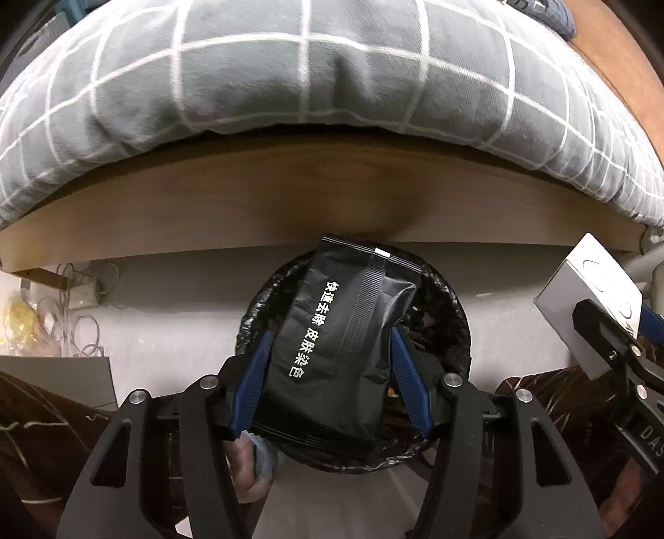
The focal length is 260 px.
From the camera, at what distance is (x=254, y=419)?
0.094 meters

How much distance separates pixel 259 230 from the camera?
25.0 centimetres

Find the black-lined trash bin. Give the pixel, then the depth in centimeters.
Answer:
(450,314), 29.0 centimeters

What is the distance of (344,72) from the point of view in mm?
74

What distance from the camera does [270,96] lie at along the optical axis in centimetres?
7.8

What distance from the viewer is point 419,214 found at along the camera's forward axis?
0.756 ft

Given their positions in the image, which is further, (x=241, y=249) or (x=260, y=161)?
(x=241, y=249)

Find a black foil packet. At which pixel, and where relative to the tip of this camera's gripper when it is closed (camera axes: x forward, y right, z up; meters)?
[344,339], offset (-0.016, 0.007, 0.004)

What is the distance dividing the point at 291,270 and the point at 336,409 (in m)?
0.198

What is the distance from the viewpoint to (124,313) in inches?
19.00

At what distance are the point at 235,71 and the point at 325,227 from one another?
0.192 metres

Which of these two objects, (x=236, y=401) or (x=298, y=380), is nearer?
(x=236, y=401)

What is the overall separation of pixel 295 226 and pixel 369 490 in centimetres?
59.9

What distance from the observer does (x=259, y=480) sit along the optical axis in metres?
0.318

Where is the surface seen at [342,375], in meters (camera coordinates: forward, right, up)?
(0.107, 0.006, -0.045)

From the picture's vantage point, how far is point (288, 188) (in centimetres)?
17.7

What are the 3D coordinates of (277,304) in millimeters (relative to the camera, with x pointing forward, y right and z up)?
(291, -60, -36)

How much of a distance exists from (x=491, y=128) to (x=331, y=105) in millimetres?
78

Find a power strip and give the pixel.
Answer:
(79, 299)
